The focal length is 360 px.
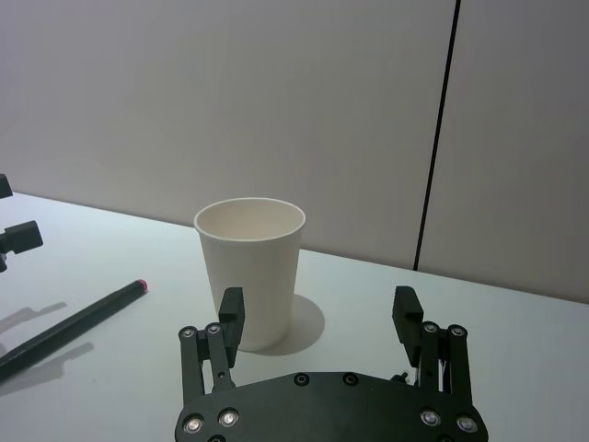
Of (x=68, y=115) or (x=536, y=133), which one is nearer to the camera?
(x=536, y=133)

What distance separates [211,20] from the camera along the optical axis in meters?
0.412

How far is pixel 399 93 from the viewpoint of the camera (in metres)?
0.372

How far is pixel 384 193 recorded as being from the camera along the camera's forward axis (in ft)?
1.378

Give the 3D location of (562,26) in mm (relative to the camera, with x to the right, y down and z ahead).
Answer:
(228, -167, 306)

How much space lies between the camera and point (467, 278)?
0.424m

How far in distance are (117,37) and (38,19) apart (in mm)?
136

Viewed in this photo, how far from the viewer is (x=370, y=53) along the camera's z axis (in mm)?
368

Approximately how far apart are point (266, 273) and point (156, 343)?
0.128 metres

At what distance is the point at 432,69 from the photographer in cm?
35.3

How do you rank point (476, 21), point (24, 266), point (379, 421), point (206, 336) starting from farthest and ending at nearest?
point (24, 266) → point (476, 21) → point (206, 336) → point (379, 421)

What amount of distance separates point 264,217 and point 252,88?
0.181 metres

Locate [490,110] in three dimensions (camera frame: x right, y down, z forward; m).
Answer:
(0.189, -0.107, 0.349)

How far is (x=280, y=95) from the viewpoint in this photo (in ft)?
1.370

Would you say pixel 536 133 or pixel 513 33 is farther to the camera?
pixel 536 133

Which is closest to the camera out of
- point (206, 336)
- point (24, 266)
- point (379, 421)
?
point (379, 421)

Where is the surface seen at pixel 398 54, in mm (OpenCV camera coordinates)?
(103, -166, 359)

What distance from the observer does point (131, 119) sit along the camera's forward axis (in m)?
0.508

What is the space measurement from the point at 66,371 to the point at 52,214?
0.378 metres

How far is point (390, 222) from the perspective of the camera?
431mm

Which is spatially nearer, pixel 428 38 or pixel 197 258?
pixel 428 38

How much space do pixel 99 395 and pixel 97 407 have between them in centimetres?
1.0

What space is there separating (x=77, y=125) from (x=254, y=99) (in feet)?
1.008
